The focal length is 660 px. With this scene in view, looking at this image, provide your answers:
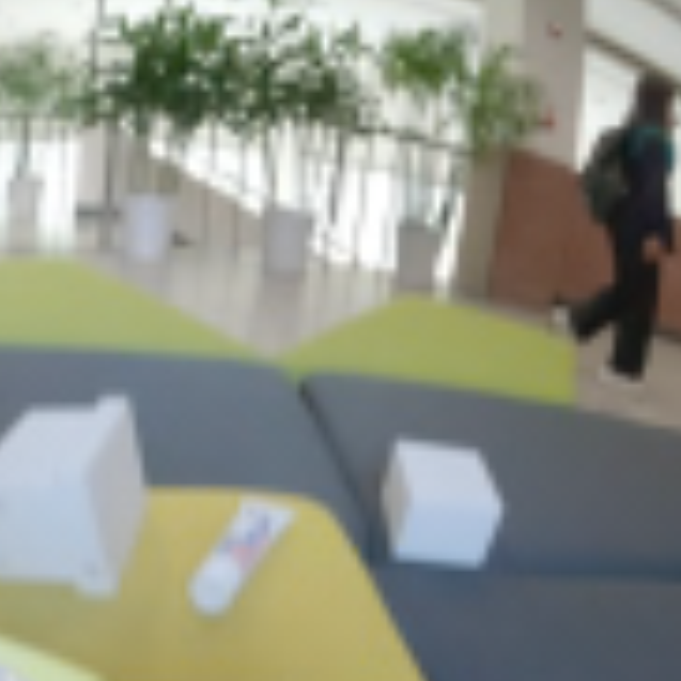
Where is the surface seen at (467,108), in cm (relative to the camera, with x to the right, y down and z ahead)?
(94.3, -162.6, 429.3)

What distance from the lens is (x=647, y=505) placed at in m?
0.72

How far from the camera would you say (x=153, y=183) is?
437.4 cm

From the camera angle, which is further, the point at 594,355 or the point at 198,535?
the point at 594,355

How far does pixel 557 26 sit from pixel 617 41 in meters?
1.92

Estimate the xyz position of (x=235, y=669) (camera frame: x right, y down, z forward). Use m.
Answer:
(-0.048, 0.165, 0.298)

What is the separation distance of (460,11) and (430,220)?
2.92 metres

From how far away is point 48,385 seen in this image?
2.371 feet

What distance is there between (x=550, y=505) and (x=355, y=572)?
32.9 centimetres

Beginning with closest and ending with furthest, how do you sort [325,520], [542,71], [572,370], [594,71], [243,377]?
1. [325,520]
2. [243,377]
3. [572,370]
4. [542,71]
5. [594,71]

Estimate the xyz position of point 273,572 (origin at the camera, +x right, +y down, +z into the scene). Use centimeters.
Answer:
(-3.9, 14.3, 38.8)

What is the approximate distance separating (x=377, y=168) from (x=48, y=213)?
2907mm

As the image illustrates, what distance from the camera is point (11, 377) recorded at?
72.5 cm

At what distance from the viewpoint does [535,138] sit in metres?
4.72

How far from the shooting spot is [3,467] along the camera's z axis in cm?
31.9

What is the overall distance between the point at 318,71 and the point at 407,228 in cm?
134.7

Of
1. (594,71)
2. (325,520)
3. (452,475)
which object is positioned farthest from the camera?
(594,71)

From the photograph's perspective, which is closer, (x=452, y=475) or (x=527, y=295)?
(x=452, y=475)

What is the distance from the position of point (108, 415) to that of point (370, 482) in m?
0.33

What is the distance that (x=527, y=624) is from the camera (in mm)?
457

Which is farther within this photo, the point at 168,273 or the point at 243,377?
the point at 168,273

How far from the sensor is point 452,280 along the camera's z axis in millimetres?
5087

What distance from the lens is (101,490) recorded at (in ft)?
1.08
